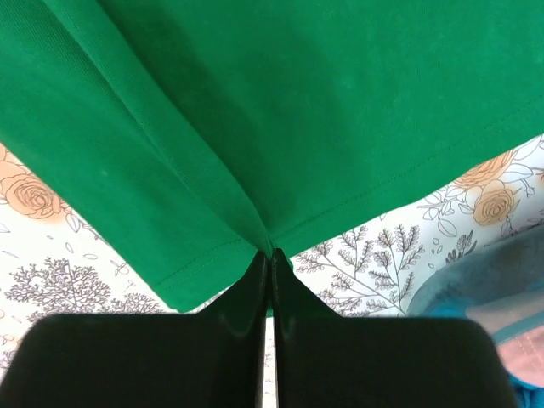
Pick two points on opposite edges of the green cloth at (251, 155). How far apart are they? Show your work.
Actual span ≈ 24.7 cm
Endpoints: (16, 155), (495, 155)
Apparent span = 495 − 16 = 479 px
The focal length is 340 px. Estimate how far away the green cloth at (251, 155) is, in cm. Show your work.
Depth = focal length × actual span / apparent span = 340 × 24.7 / 479 = 17.5 cm
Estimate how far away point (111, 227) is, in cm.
18.0
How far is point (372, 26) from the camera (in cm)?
14.8
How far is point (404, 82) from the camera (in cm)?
16.3
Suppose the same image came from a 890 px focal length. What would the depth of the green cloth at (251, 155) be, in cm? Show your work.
Depth = focal length × actual span / apparent span = 890 × 24.7 / 479 = 45.9 cm
